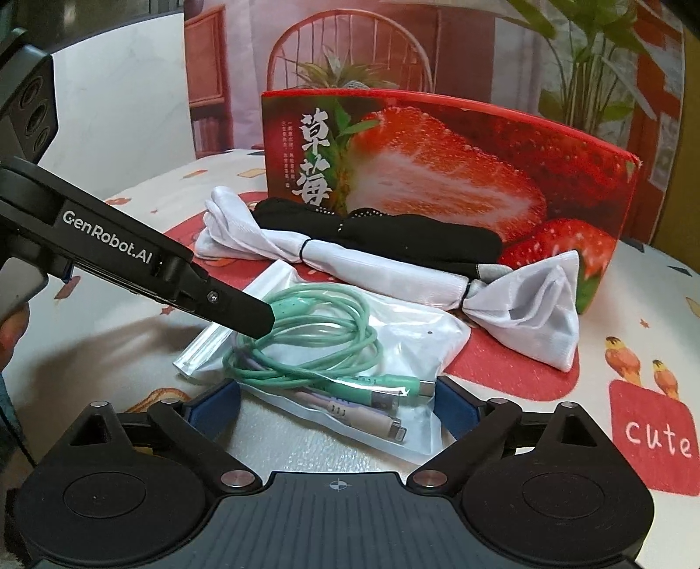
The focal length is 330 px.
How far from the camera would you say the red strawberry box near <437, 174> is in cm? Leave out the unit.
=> 21.5
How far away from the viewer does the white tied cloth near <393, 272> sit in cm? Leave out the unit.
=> 21.2
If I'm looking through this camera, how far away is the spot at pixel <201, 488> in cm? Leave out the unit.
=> 5.2
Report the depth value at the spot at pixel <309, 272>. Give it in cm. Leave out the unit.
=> 24.4
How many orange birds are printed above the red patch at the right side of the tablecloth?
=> Two birds
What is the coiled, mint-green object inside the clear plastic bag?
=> It is a coiled cable with plug connectors.
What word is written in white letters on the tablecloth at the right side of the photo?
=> The word "cute" is written there.
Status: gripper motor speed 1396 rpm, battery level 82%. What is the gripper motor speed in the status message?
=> 1396 rpm
